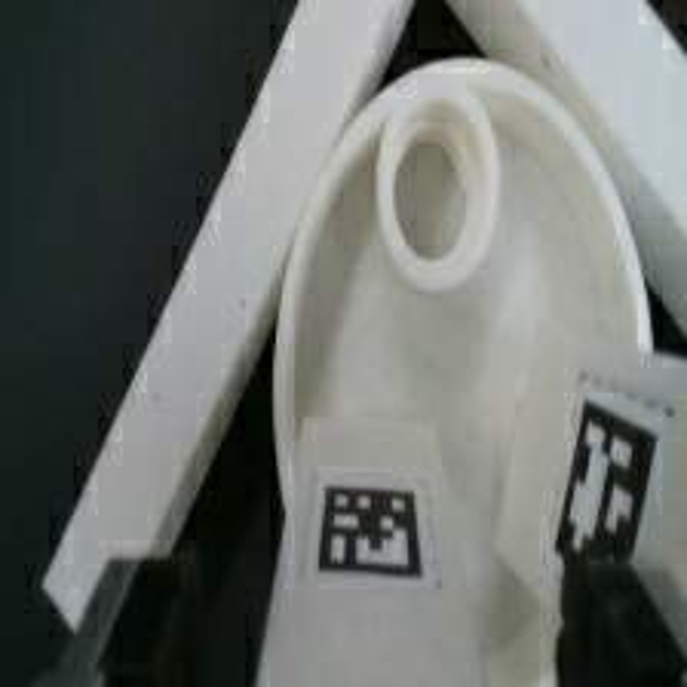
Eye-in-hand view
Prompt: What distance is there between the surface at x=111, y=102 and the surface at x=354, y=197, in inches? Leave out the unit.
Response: 3.4

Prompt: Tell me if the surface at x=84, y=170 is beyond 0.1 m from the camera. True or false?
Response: True

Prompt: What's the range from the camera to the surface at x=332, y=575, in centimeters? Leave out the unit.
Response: 9.2

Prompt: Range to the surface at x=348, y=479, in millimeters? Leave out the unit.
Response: 113

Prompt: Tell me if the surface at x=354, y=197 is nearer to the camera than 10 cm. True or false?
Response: False

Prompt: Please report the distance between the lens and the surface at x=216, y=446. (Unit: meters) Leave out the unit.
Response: 0.160

